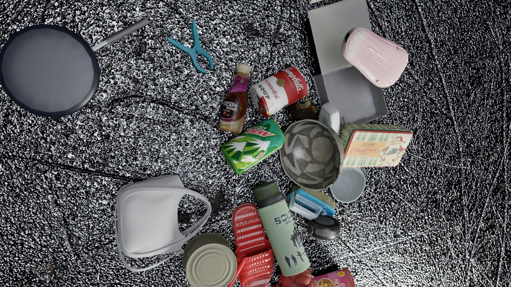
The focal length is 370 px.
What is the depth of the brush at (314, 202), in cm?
96.5
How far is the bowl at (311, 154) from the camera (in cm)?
92.4
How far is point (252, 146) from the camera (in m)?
0.86
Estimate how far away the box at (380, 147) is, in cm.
97.6
